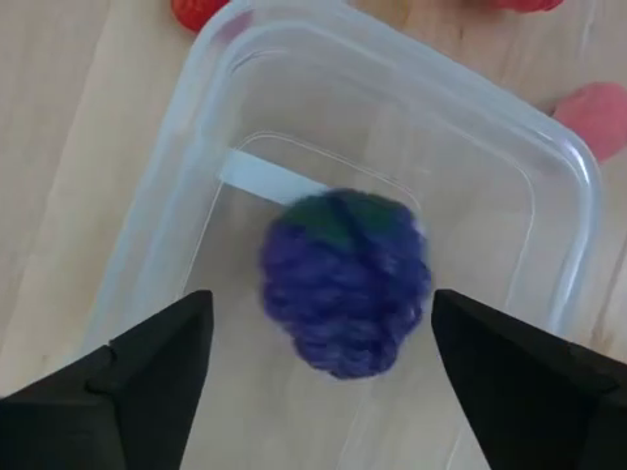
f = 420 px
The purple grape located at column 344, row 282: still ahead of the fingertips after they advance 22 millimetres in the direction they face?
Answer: no
